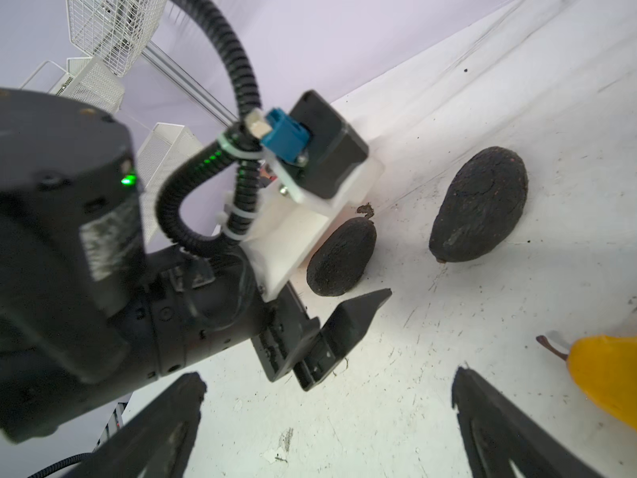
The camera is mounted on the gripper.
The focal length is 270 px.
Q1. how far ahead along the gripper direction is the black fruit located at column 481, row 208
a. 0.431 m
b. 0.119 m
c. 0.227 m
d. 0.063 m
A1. b

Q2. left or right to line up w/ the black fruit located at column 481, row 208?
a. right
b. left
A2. a

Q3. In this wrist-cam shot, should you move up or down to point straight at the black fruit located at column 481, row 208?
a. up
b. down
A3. a

